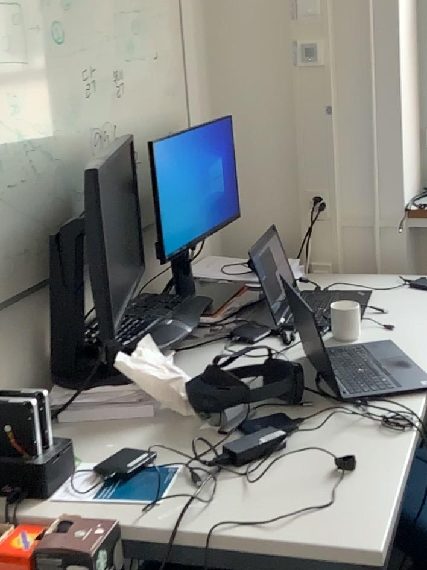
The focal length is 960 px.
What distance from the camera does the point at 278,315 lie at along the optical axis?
2742 millimetres

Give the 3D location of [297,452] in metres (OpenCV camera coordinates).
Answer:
(0.17, 0.33, 1.92)

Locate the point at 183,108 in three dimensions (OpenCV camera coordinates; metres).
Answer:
(-0.10, -0.57, 3.07)

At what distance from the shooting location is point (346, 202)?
10.3ft

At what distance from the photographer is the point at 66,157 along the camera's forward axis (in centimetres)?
237

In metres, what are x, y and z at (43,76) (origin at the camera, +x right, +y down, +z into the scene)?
(-0.40, -0.49, 2.24)

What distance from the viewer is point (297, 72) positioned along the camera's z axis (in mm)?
3122

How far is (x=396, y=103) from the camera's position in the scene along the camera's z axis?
3064 millimetres

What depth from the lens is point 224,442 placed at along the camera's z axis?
197cm

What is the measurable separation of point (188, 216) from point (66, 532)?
1547mm

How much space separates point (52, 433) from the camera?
2.01m

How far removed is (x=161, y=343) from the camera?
8.06 feet

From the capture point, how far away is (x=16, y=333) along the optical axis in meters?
2.18
